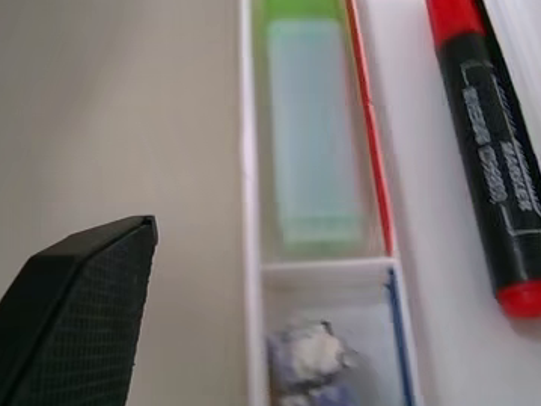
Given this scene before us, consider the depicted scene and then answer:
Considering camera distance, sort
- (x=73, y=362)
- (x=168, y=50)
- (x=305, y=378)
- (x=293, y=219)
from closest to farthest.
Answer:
1. (x=73, y=362)
2. (x=305, y=378)
3. (x=293, y=219)
4. (x=168, y=50)

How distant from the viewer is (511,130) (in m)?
0.175

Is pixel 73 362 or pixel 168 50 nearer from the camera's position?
pixel 73 362

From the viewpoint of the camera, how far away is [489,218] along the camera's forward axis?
16.6 cm

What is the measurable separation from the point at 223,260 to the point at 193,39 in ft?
0.302

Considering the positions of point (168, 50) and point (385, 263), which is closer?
point (385, 263)

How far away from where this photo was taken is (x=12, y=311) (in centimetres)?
7.0

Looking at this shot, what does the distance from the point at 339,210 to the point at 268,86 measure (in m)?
0.054

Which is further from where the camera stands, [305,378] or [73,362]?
[305,378]

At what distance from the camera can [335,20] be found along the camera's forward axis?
0.201 m

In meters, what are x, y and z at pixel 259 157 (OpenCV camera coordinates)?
(-0.003, -0.015, 0.194)

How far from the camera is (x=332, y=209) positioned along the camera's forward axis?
0.174 meters

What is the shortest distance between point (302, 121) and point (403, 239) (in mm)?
48

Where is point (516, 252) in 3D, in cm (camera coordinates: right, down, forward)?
(6.6, 1.3, 15.7)

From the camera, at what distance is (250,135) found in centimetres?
19.3

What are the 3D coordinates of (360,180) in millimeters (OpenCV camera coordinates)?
(28, -7, 179)

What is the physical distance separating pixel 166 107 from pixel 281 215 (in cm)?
6.3

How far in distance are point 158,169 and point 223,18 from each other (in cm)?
7.2

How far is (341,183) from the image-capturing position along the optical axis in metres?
0.177

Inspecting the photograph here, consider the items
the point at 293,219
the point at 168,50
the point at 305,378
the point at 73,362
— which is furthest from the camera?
the point at 168,50

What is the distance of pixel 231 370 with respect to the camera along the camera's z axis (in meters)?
0.166

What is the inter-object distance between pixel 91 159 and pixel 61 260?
0.128m

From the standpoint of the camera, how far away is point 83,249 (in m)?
0.081
